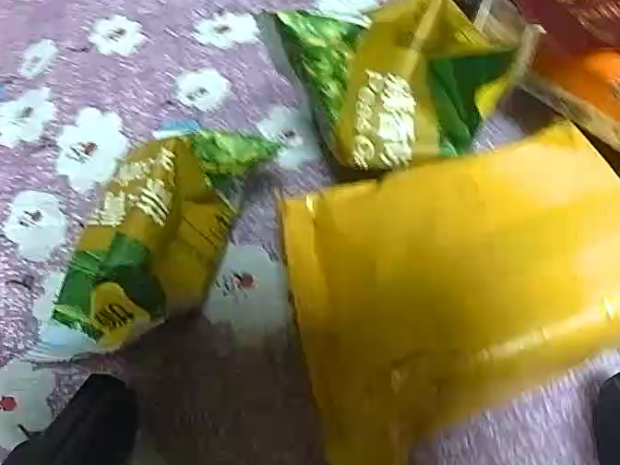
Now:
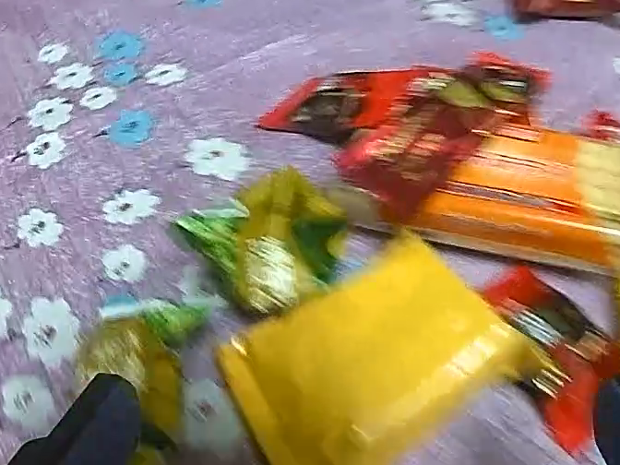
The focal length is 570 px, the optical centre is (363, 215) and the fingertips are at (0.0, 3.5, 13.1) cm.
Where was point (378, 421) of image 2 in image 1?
[472, 348]
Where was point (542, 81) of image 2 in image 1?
out of view
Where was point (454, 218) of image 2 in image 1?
out of view
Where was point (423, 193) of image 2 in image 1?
[606, 53]
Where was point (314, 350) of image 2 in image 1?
[413, 230]
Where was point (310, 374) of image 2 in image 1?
[398, 262]
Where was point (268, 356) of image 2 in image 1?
[348, 227]
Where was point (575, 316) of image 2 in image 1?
out of view
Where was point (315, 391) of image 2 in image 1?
[398, 289]
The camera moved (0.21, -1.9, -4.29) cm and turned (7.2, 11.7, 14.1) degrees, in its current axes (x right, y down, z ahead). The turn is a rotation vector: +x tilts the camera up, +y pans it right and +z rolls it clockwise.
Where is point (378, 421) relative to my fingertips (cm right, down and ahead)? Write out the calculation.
Match in image 1: (472, 348)
Lens distortion: too large to triangulate
Depth ≈ 13.3 cm
Right of the camera ≈ 0.4 cm
Down from the camera ≈ 5.0 cm
From the fingertips = (right, down, depth) - fingertips = (0.4, 5.0, 13.3) - (0.0, 3.5, 13.1) = (0.4, 1.5, 0.2) cm
If I closed now, would that point be between the fingertips? maybe
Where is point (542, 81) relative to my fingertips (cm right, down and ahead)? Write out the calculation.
Match in image 1: out of view, so can't triangulate
Depth ≈ 24.4 cm
Right of the camera ≈ 8.1 cm
Down from the camera ≈ -6.1 cm
From the fingertips = (right, down, depth) - fingertips = (8.1, -6.1, 24.4) - (0.0, 3.5, 13.1) = (8.1, -9.6, 11.3) cm
If I closed now, would that point be between the fingertips? no
